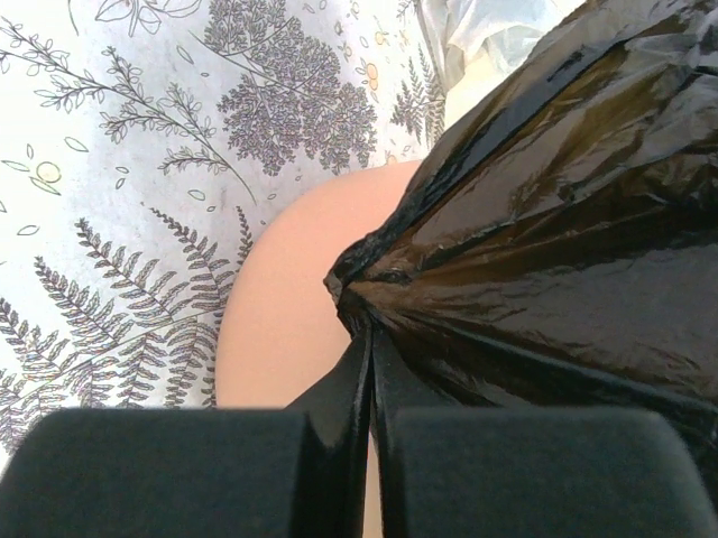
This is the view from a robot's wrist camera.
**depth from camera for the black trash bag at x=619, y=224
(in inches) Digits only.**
4.3

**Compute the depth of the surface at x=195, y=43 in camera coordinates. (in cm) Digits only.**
21.3

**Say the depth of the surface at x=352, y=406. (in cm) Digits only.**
8.7

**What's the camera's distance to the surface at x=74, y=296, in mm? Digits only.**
181

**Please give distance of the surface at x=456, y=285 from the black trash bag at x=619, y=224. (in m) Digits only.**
0.040

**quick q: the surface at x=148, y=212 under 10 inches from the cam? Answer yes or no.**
yes

